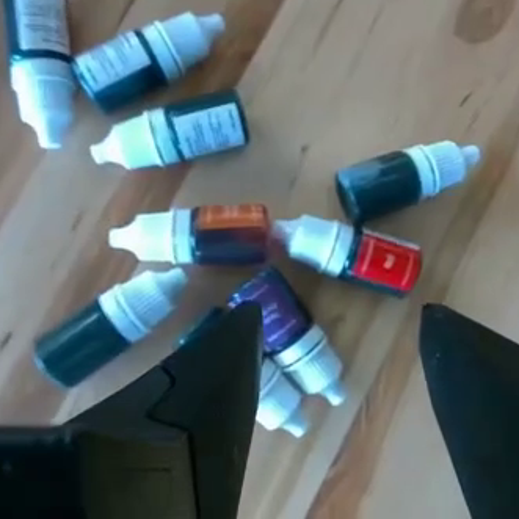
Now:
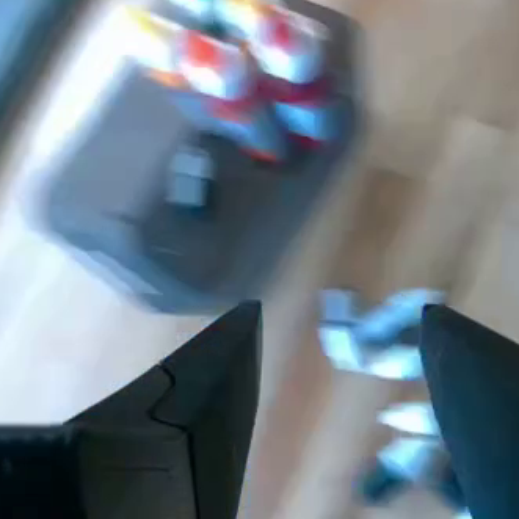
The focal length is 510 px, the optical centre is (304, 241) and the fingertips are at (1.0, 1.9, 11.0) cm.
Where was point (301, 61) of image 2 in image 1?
out of view
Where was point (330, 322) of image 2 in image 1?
[27, 53]
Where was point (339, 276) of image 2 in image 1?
out of view
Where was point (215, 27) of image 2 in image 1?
out of view
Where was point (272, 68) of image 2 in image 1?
out of view
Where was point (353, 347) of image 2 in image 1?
[49, 98]
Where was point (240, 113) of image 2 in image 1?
out of view
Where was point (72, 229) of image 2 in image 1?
out of view
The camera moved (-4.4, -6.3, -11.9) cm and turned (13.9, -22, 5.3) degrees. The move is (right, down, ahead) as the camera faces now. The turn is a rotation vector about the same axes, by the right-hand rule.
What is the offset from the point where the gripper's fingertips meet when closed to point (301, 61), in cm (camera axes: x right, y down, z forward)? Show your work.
In image 1: out of view, so can't triangulate
Depth: about 26.6 cm
Right of the camera = (x - centre x) * depth / focal length = (301 - 304) * 26.6 / 510 = -0.2 cm
Down from the camera = (y - centre y) * depth / focal length = (61 - 241) * 26.6 / 510 = -9.4 cm
Offset = (right, down, depth) - fingertips = (-0.2, -9.4, 26.6) - (1.0, 1.9, 11.0) = (-1.2, -11.3, 15.6) cm
Would the fingertips close on that exact spot? no
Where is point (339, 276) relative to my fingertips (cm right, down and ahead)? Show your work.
In image 1: out of view, so can't triangulate
Depth: about 32.8 cm
Right of the camera = (x - centre x) * depth / focal length = (339 - 304) * 32.8 / 510 = 2.3 cm
Down from the camera = (y - centre y) * depth / focal length = (276 - 241) * 32.8 / 510 = 2.3 cm
Offset = (right, down, depth) - fingertips = (2.3, 2.3, 32.8) - (1.0, 1.9, 11.0) = (1.3, 0.4, 21.8) cm
Would the fingertips close on that exact spot? no
